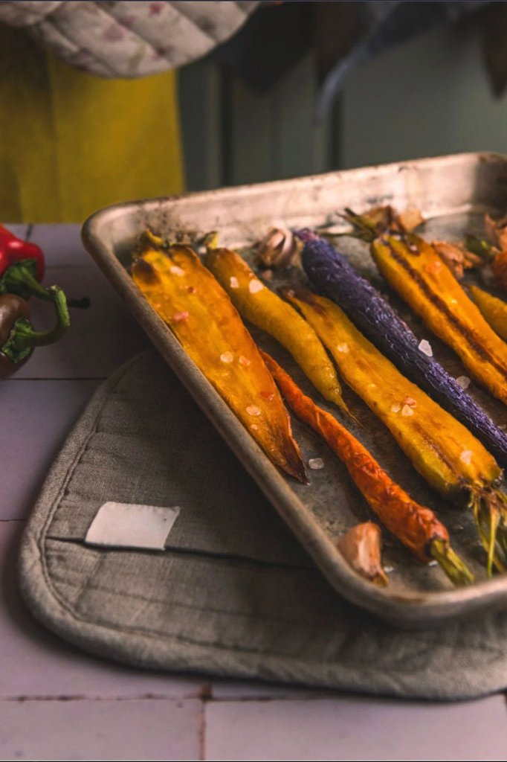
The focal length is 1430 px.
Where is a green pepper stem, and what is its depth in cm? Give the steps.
Position in the image: (44, 337)
Opposite edges: (11, 349), (66, 303)
Apparent span = √((66 - 11)² + (349 - 303)²) = 72 px
Real span ≈ 3.5 cm
Depth = focal length · real span / apparent span = 1430 · 3.5 / 72 = 69.5 cm
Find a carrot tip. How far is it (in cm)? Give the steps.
Position in the image: (450, 562)
Opposite edges: (433, 540), (469, 583)
Apparent span = √((469 - 433)² + (583 - 540)²) = 56 px
Real span ≈ 2.2 cm
Depth = focal length · real span / apparent span = 1430 · 2.2 / 56 = 56.2 cm
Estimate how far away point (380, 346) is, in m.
0.694
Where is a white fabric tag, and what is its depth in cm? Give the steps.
Position in the image: (131, 526)
Opposite edges: (88, 528), (173, 522)
Apparent span = √((173 - 88)² + (528 - 522)²) = 85 px
Real span ≈ 3.6 cm
Depth = focal length · real span / apparent span = 1430 · 3.6 / 85 = 60.6 cm
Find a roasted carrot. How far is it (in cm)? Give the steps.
Position in the image: (218, 346)
Opposite edges: (152, 248), (305, 481)
Apparent span = √((305 - 152)² + (481 - 248)²) = 279 px
Real span ≈ 13.4 cm
Depth = focal length · real span / apparent span = 1430 · 13.4 / 279 = 68.7 cm
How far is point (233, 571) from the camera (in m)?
0.584
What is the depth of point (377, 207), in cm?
80.5
